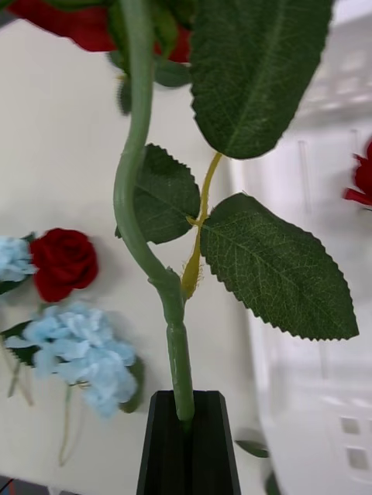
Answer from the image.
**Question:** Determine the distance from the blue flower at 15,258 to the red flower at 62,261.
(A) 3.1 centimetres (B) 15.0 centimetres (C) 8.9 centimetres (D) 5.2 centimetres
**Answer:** C

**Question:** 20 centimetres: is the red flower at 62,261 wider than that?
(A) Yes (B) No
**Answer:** B

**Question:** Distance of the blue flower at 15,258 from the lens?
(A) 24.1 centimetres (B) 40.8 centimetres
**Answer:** B

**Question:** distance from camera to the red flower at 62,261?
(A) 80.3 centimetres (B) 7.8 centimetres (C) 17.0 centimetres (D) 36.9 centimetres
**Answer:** D

